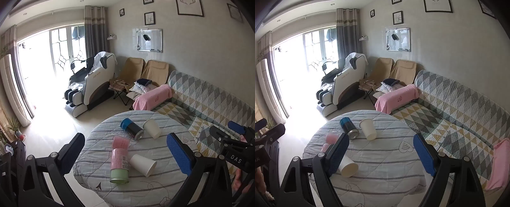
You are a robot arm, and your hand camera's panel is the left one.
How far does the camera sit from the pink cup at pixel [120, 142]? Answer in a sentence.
That's 38.9 cm.
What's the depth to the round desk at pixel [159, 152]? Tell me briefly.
Close to 39.2 cm.
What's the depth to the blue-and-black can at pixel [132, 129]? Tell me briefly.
About 45.2 cm from the camera.
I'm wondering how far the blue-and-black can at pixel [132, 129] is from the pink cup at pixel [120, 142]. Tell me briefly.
roughly 9.1 cm
